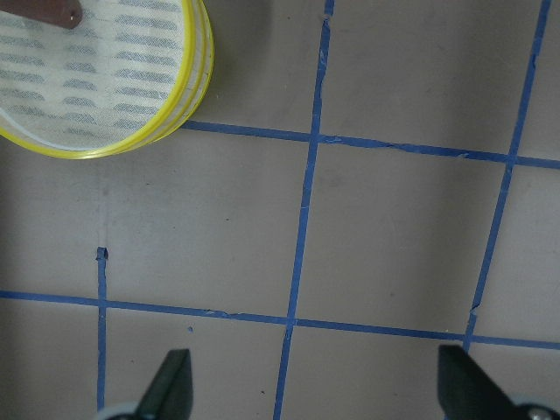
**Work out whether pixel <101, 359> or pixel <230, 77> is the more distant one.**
pixel <101, 359>

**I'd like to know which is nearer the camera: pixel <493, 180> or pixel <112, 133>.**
pixel <112, 133>

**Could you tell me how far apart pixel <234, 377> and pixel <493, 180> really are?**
approx. 41.7 centimeters

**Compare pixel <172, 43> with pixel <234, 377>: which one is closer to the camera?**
pixel <172, 43>

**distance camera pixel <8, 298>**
approx. 52.5 centimeters

